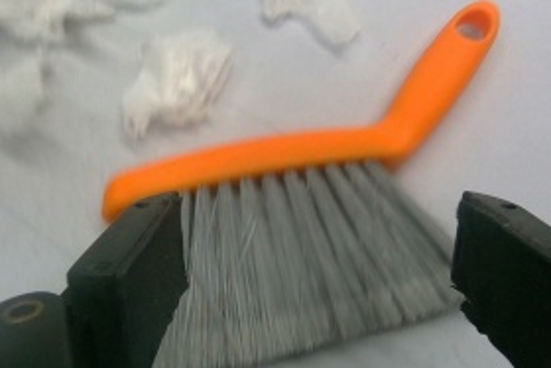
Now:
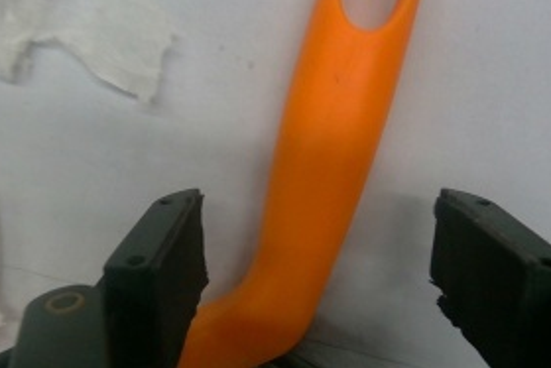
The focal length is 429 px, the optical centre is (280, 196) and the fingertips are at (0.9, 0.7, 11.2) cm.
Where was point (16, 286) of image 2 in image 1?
[223, 104]
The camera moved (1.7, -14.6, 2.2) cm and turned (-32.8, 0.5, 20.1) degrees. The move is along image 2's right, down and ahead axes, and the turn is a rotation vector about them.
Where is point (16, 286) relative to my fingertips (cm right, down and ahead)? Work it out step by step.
In image 1: (223, 104)
Lens distortion: small
Without the rotation = (223, 104) rotated by (32.8, -0.5, -20.1) degrees = (107, -183)
Disparity in y = -183 − 286 = -469 px
Pixels from centre = -183 − 196 = -379 px
Depth = (focal length × move down − pixels from centre × move ahead) / disparity = (429 × (-14.6) − (-379) × 2.2) / (-469) = (-6263.4 − (-833.8)) / (-469) = -5429.6 / (-469) = 11.6 cm
Right of the camera = (x − centre x) × depth / focal length = (16 − 280) × 11.6 / 429 = -7.1 cm
Down from the camera = (y − centre y) × depth / focal length = (286 − 196) × 11.6 / 429 = 2.4 cm
Offset = (right, down, depth) − fingertips = (-7.1, 2.4, 11.6) − (0.9, 0.7, 11.2) = (-8.0, 1.7, 0.4) cm
If I closed now, would that point be between the fingertips? no
